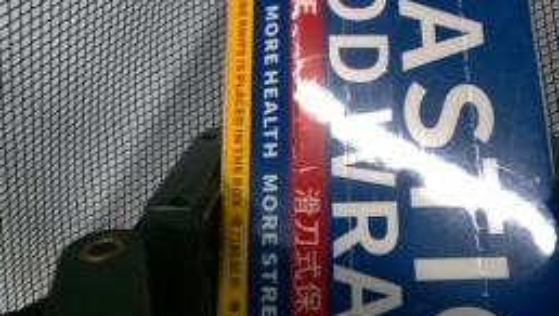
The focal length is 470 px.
Query: Which is the far one, point (94, 7) or point (488, 55)?
Result: point (94, 7)
Query: Tell me how far it is between point (436, 176) and point (488, 107).
Result: 1.5 cm
Query: Could you estimate how far point (488, 107) is from the camera?
Result: 7.4 cm
Query: Please report the distance between the lens and point (343, 70).
Result: 7.8 cm
Query: So how far away from us is point (436, 176) in this picture?
Result: 7.3 cm
Query: Roughly how far is point (430, 16) from point (94, 7) in the actual scene?
Result: 20.5 cm
Query: What's the depth to point (482, 152)?
Result: 7.3 cm
